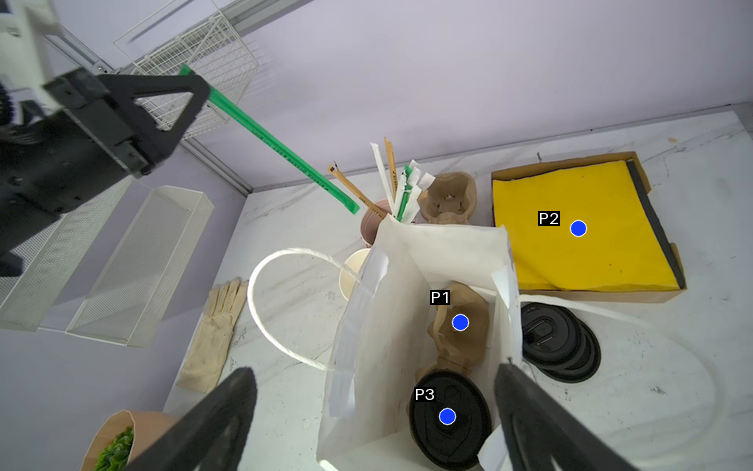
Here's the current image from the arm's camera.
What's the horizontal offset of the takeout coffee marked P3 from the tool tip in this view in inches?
About 3.4 inches right, I think.

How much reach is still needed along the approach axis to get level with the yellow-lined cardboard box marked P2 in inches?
Around 11.7 inches to go.

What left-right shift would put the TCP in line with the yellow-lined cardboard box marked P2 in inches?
Roughly 12.7 inches right.

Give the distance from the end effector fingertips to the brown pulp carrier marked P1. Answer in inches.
Close to 15.1 inches.

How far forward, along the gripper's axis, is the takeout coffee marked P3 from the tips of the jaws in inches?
Looks like 4.3 inches.

